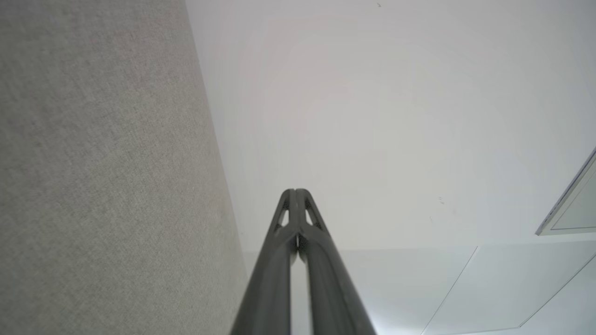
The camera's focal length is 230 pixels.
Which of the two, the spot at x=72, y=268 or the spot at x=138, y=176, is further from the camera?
spot at x=138, y=176

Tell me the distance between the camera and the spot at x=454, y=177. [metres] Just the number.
0.590

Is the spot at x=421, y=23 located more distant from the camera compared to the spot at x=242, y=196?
no

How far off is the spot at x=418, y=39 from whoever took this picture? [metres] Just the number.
0.443

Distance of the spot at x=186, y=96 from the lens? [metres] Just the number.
0.291

